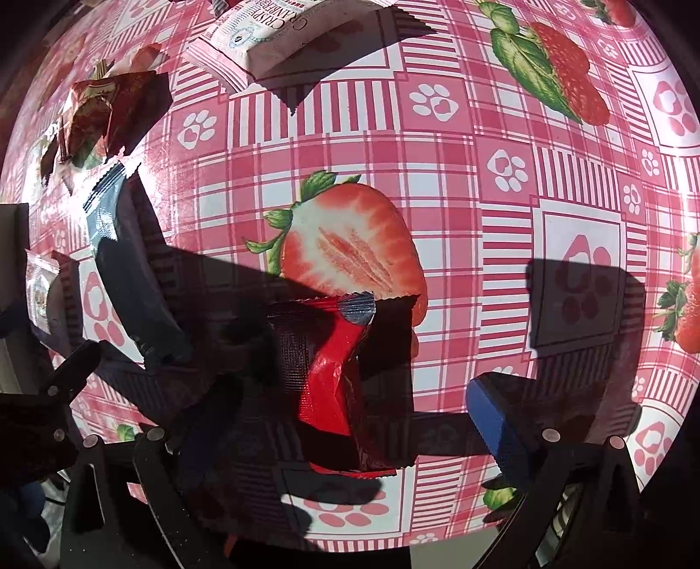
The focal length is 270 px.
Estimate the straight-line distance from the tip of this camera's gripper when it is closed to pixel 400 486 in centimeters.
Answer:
8.3

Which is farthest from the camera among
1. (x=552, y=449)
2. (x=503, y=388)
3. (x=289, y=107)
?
(x=503, y=388)

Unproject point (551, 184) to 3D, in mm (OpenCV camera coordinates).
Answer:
(95, -54, 95)

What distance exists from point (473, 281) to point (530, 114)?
0.300 feet

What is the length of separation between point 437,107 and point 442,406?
13.7 cm

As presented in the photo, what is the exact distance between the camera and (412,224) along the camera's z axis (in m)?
0.10

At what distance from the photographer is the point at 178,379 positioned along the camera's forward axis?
11.5cm

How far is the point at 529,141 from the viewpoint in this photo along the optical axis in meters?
0.09

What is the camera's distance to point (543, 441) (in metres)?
0.06

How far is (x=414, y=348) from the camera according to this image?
4.45 inches

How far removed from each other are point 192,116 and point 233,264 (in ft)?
0.24

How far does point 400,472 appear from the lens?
0.428 feet

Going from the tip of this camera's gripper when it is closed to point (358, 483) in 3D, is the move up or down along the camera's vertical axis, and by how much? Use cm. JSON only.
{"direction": "down", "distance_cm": 7.2}

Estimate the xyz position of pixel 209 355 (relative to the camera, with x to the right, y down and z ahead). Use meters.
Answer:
(-0.067, 0.026, 0.111)

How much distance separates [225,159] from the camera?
93 mm

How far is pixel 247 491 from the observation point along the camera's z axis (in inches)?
5.33

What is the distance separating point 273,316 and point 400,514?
0.16 m

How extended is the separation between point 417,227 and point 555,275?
0.08 meters

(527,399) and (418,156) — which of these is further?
(527,399)

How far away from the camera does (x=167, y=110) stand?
0.273 feet

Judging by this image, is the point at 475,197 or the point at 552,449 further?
the point at 475,197

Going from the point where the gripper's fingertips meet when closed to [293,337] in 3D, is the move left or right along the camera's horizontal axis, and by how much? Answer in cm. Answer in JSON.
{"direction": "left", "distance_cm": 2.2}

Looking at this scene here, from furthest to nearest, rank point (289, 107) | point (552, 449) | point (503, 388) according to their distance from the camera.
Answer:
point (503, 388), point (289, 107), point (552, 449)

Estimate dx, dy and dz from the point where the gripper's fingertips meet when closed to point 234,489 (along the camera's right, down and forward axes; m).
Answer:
(-0.081, 0.093, 0.006)

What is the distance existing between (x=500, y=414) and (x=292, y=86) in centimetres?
15.2

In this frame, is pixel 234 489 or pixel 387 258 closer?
pixel 387 258

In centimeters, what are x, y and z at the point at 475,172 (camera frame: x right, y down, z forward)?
(5.1, -5.2, 9.5)
